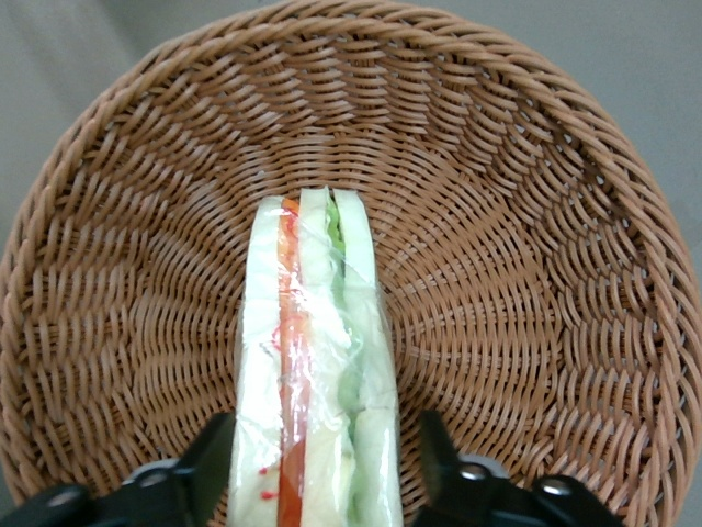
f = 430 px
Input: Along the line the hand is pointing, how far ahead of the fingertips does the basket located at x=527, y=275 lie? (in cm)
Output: 5.1
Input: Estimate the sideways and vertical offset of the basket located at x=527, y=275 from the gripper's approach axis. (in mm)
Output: right: 97, up: 42
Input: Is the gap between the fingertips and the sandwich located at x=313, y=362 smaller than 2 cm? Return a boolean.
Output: False
